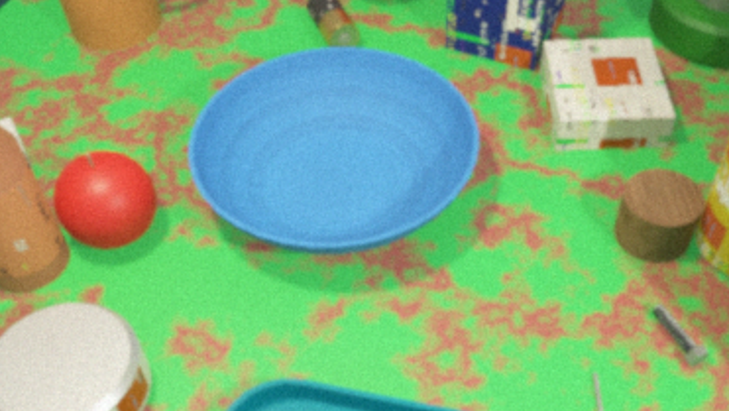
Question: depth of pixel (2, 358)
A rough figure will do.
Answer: 47cm

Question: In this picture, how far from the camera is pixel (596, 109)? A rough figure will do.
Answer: 60cm

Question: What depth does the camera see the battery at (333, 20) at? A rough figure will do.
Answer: 68cm

